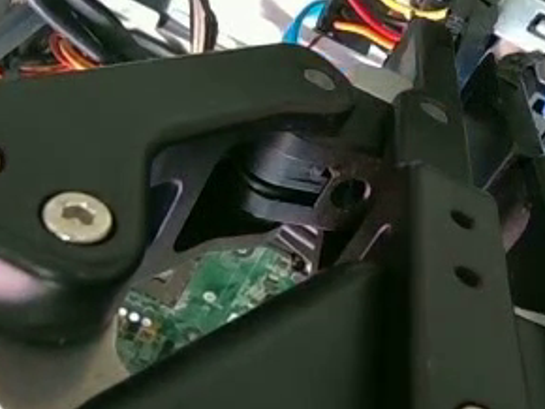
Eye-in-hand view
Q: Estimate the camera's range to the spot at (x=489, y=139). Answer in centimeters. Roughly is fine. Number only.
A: 14
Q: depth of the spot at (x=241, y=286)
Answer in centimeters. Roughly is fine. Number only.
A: 43
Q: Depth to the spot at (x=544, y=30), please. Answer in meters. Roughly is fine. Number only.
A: 0.16
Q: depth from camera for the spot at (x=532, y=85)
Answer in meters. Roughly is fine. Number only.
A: 0.18
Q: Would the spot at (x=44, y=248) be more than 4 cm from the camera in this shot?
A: yes
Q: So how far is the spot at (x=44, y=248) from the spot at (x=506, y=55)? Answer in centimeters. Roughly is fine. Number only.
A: 13
